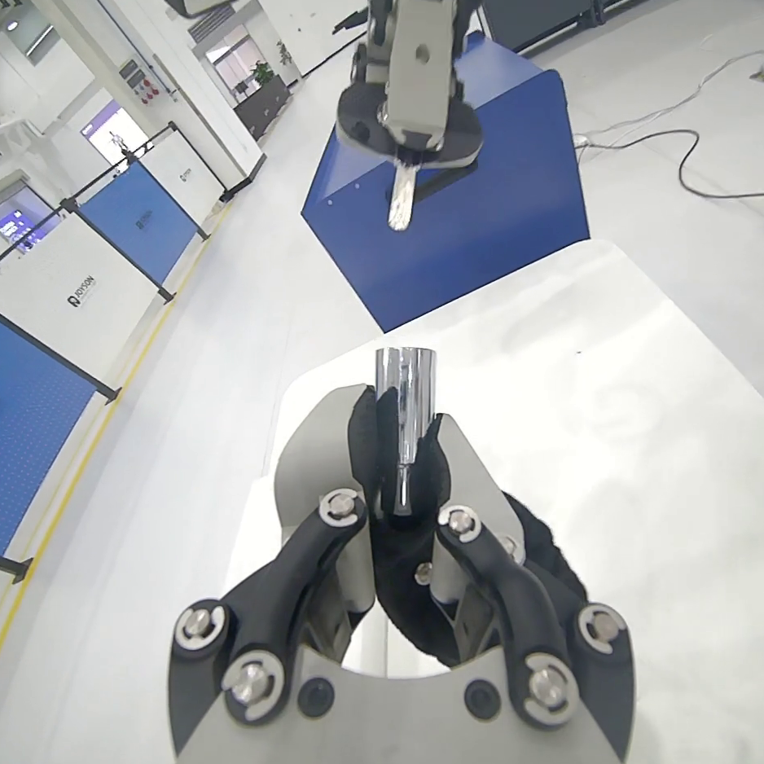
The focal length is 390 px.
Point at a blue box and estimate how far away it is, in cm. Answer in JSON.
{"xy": [475, 230], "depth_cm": 62.6}
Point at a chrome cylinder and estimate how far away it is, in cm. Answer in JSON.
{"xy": [406, 392], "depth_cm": 12.2}
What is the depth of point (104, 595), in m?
1.663
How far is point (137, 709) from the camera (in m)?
1.222
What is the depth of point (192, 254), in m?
4.722
